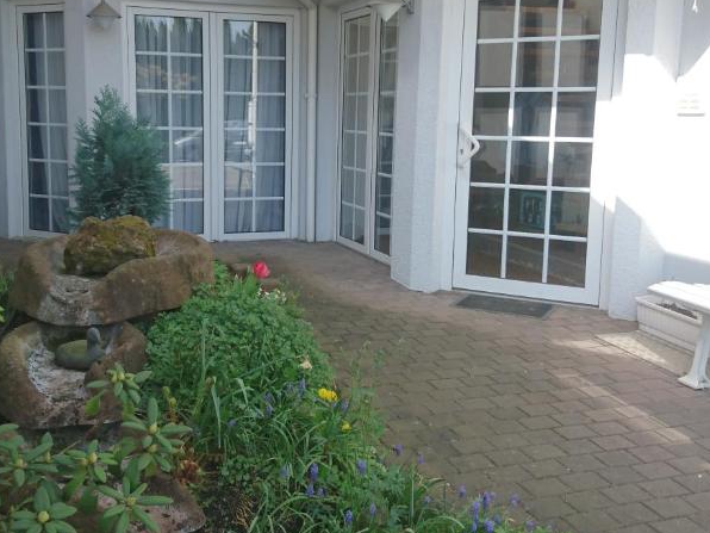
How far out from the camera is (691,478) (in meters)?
3.49

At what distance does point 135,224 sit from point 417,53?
3.07 meters

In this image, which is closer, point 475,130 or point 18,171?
point 475,130

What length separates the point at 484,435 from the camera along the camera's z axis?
12.4 feet

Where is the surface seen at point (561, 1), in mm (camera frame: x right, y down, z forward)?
(1514, -1951, 5725)

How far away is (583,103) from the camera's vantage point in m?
5.78

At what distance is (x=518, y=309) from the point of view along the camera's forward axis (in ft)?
19.6

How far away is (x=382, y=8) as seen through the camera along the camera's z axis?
20.4 feet

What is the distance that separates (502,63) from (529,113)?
1.45ft

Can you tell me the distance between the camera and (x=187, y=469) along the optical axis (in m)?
2.83

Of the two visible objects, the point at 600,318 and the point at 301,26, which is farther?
the point at 301,26

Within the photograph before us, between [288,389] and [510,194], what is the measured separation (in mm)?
3572

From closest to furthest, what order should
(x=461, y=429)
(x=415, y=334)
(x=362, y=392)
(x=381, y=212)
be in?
(x=362, y=392), (x=461, y=429), (x=415, y=334), (x=381, y=212)

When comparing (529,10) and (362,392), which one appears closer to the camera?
(362,392)

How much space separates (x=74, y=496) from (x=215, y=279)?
7.50ft

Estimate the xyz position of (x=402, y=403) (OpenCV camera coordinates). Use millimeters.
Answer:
(237, 704, 4107)

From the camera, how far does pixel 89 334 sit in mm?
3036

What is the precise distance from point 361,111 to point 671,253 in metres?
3.27

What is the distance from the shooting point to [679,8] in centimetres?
537

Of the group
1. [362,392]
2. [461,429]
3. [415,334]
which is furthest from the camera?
[415,334]

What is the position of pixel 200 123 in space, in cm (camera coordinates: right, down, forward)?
(-161, -149, 788)

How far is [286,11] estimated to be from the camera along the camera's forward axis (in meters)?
8.00

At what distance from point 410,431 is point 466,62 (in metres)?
3.36
